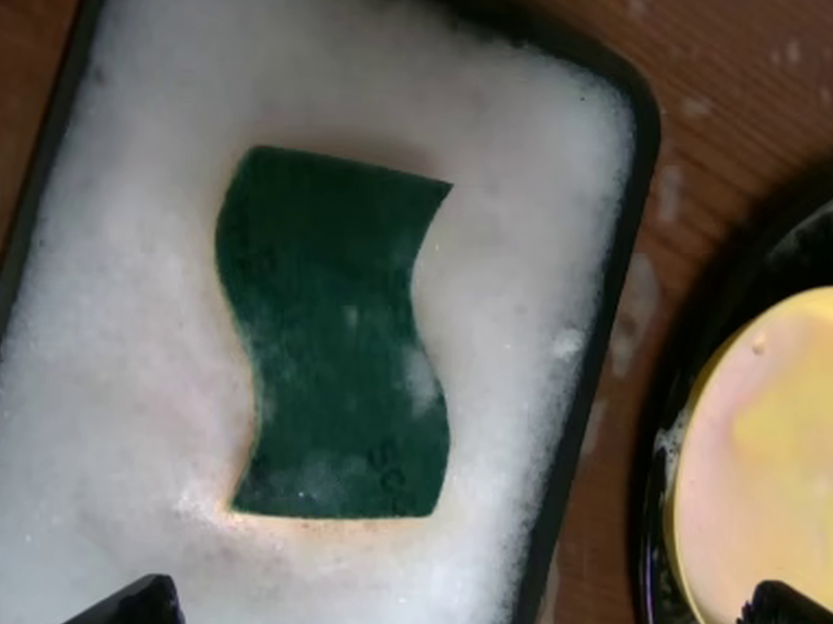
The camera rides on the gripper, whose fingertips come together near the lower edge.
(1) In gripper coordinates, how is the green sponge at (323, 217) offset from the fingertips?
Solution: Left by 4.3 centimetres, up by 1.7 centimetres, forward by 14.8 centimetres.
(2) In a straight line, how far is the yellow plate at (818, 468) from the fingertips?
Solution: 30.6 centimetres.
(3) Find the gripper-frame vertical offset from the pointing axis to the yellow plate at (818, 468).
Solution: Down by 12.4 centimetres.
